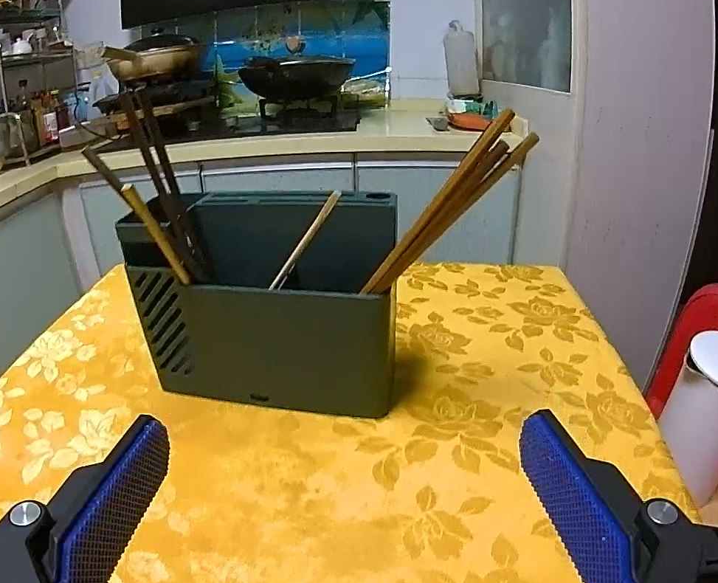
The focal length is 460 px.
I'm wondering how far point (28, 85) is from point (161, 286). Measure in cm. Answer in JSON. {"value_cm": 141.0}
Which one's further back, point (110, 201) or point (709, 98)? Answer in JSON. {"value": "point (110, 201)"}
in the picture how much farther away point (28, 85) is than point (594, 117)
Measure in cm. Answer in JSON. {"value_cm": 44.6}
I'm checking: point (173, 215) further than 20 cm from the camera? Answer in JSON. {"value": true}
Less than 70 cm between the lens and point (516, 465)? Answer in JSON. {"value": true}
